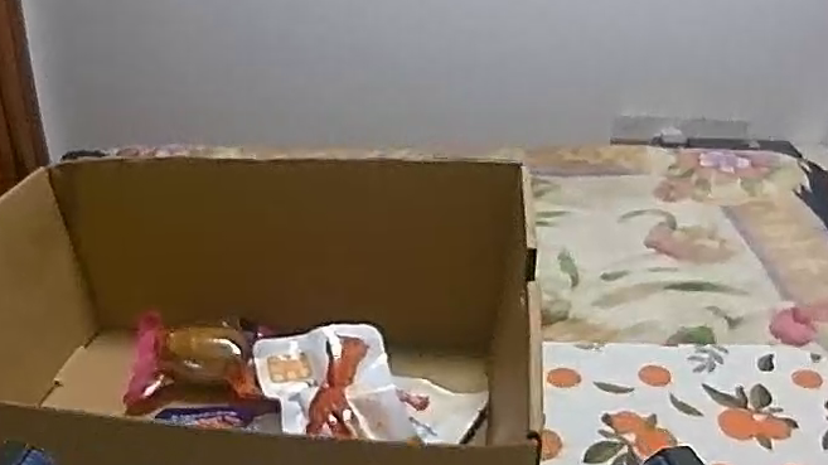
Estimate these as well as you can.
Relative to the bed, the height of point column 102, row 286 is 3 cm.
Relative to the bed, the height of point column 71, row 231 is 7 cm.
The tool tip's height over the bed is 19 cm.
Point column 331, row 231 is 8 cm above the bed.
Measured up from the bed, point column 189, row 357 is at 3 cm.
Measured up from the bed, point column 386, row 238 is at 7 cm.
